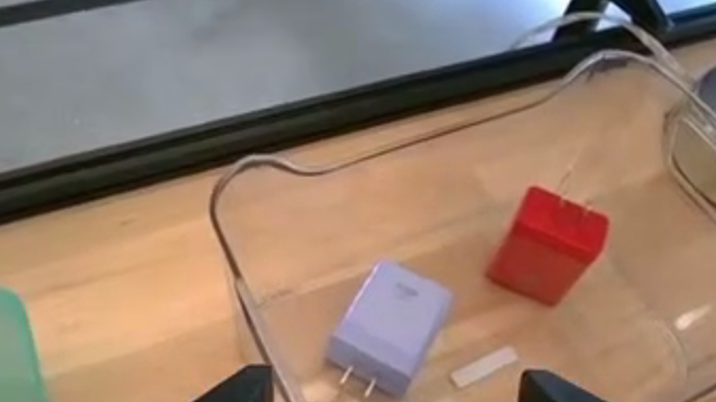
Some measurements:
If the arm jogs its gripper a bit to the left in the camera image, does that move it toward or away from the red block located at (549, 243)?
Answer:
away from
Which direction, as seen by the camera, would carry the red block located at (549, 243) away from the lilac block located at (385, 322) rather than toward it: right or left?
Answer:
right
